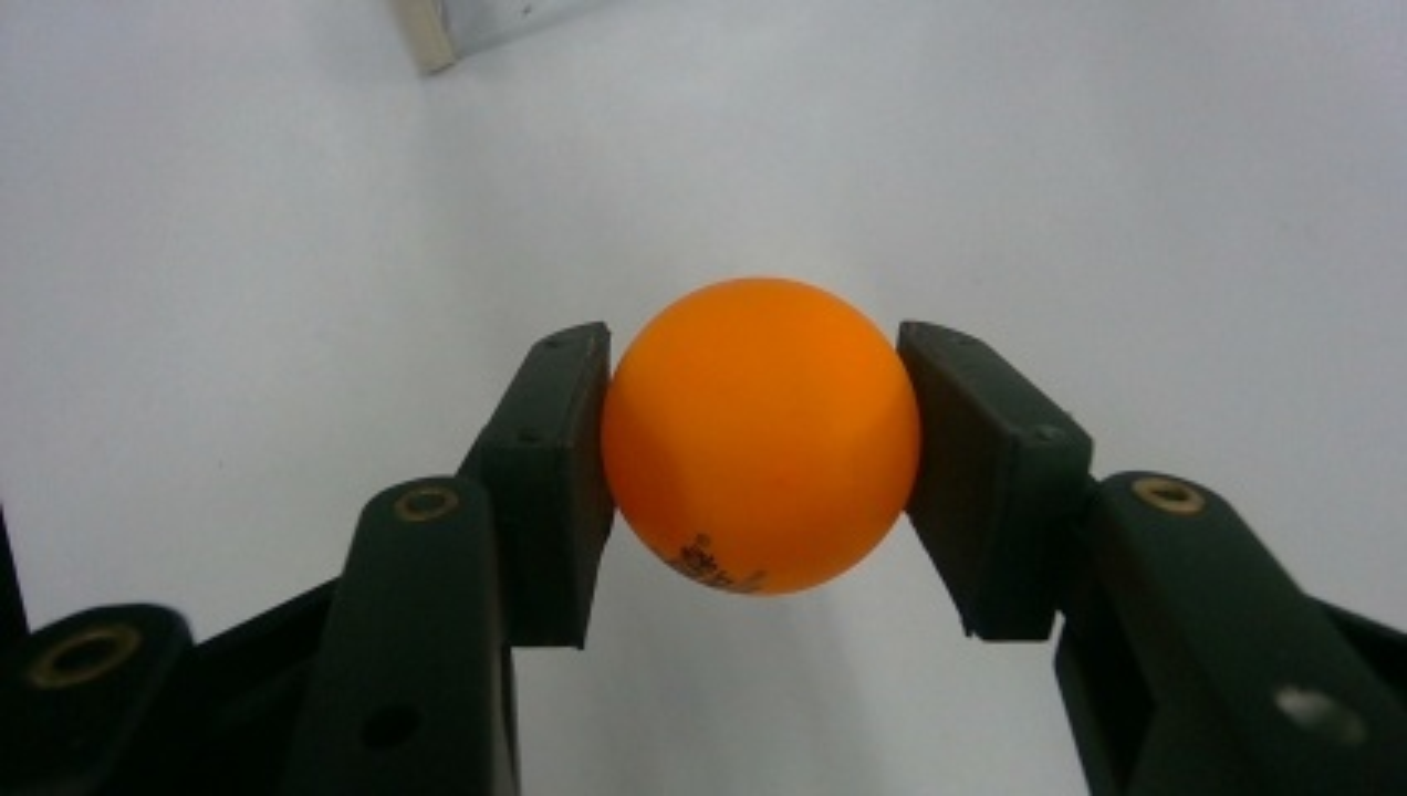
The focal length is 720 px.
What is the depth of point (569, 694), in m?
0.191
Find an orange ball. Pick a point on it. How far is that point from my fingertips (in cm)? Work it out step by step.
Where the fingertips would meet: at (759, 439), depth ~ 11.2 cm
Orange ball: at (758, 419), depth ~ 8.7 cm
Ahead = object depth - fingertip depth = 8.7 - 11.2 = -2.5 cm
Right of the fingertips ~ -0.2 cm
Down from the fingertips ~ -0.4 cm
Straight-line distance = sqrt(ahead**2 + right**2 + down**2) = sqrt((-2.5)**2 + (-0.2)**2 + (-0.4)**2) = 2.5 cm
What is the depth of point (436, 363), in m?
0.202
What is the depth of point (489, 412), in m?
0.199
